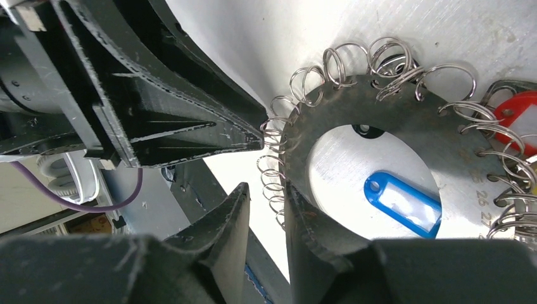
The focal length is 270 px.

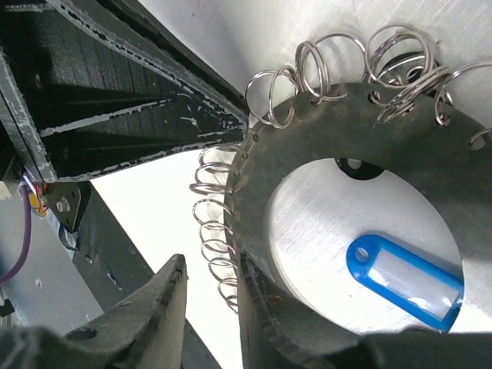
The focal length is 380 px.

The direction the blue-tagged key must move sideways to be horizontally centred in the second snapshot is left.
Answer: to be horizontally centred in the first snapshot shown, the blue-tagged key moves left.
